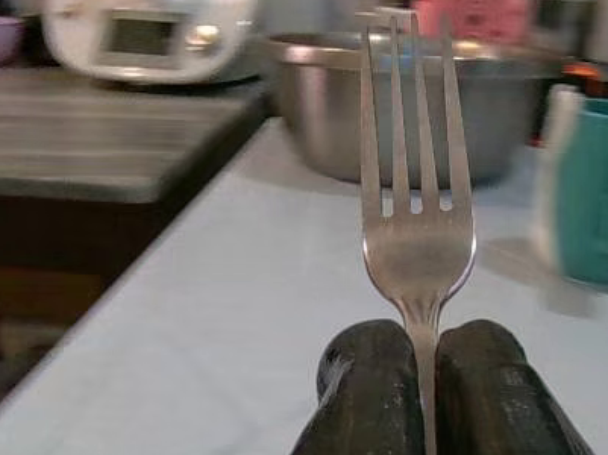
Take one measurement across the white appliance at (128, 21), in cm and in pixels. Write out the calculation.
Real span ≈ 29.3 cm
Endpoints: (44, 21), (261, 21)
Span in pixels = 261 − 44 = 217 px
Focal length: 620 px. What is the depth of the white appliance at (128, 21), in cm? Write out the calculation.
Depth = focal length × real span ÷ span in pixels = 620 × 29.3 ÷ 217 = 83.7 cm
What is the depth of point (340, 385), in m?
0.077
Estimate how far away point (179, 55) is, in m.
0.802
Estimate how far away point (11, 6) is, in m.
1.032
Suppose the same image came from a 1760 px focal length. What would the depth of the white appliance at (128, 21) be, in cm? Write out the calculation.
Depth = focal length × real span ÷ span in pixels = 1760 × 29.3 ÷ 217 = 237.6 cm
